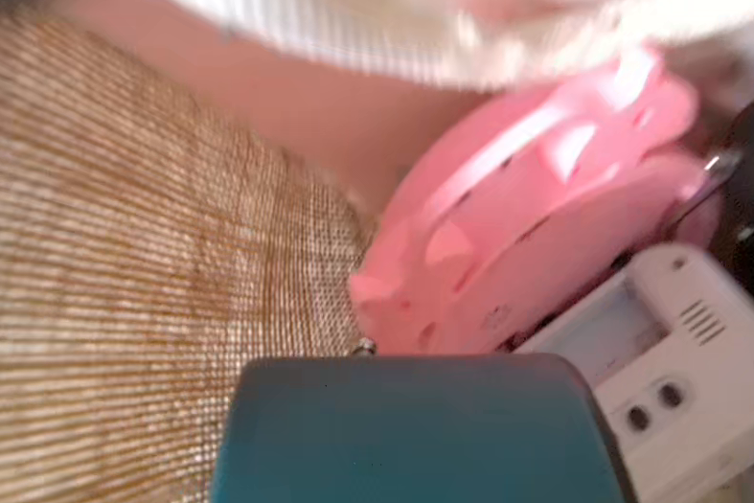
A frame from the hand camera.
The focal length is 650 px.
Q1. In a NumPy image array indexed as img[row, col] with row 0 at the top, is the row index of the white boxy digital clock seen at (677, 365) smaller than that of the pink plastic clock seen at (538, 207)?
Options: yes | no
A1. no

Q2. Suppose a robot drags the pink plastic clock seen at (538, 207) a little to the right. Relative to the image, is that away from the centre or toward the centre?
Options: toward the centre | away from the centre
A2. away from the centre

Q3. As the camera sees it, on which side, right or left, is the pink plastic clock seen at (538, 207) free to be touched without a sideways swipe also catching the white boxy digital clock seen at (677, 365)?
Options: left | right
A3. left

Q4. Treated as a south-up map, would the pink plastic clock seen at (538, 207) lie to the south of the white boxy digital clock seen at (677, 365)?
Options: yes | no
A4. yes

Q5. For a narrow frame that holds only half the photo, right or left, which half should go in so the white boxy digital clock seen at (677, 365) is excluded?
Options: right | left
A5. left

